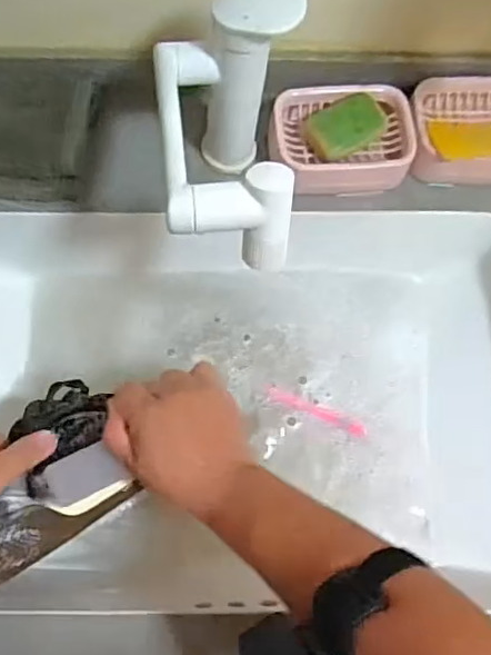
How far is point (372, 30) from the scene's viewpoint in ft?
2.02

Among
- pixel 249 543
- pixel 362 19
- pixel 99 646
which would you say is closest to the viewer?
pixel 249 543

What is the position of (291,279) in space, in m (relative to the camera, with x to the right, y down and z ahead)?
(0.045, -0.047, 0.671)

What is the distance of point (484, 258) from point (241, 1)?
1.084 ft

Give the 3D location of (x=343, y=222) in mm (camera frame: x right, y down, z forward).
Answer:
(95, -101, 661)

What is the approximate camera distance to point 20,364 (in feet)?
2.06

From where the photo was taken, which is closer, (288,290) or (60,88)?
(60,88)

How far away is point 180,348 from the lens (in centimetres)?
64.9

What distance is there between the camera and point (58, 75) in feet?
1.90

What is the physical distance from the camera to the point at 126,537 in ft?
1.85

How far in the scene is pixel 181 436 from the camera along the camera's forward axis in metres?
0.47

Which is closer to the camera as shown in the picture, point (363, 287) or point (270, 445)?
point (270, 445)

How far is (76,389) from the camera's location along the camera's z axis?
555mm

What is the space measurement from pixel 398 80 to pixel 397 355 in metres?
0.26

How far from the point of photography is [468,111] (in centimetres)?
65.3

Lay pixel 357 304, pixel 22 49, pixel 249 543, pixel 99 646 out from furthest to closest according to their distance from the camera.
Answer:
pixel 357 304 > pixel 22 49 > pixel 99 646 > pixel 249 543

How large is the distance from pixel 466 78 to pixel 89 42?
35.0 cm

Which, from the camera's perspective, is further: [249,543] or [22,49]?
[22,49]

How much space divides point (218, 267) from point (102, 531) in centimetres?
27.1

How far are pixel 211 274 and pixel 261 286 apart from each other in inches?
2.00

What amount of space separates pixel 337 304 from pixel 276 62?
0.23 m

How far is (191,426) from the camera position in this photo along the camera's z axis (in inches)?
18.51

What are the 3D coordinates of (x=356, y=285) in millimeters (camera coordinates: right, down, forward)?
(111, -42, 685)
